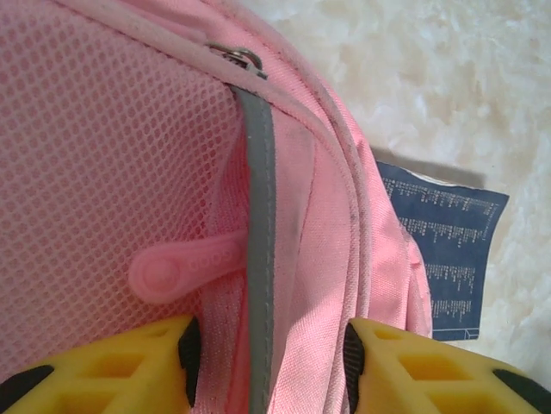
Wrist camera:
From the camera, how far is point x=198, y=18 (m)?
0.103 m

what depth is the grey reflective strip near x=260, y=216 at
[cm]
8.6 cm

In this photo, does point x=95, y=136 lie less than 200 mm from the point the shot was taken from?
yes

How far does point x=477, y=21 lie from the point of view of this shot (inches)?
11.7 in

